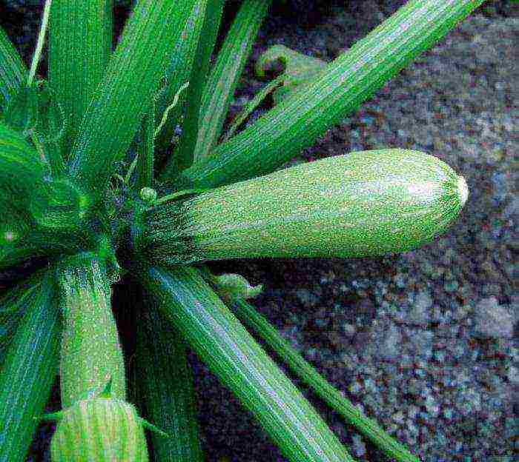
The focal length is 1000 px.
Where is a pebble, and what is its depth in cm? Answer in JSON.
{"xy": [493, 320], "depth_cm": 62.5}
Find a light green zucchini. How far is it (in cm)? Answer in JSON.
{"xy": [315, 212], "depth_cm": 49.2}
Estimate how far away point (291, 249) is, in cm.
51.2
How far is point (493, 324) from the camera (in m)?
0.624
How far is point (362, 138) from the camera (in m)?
0.668
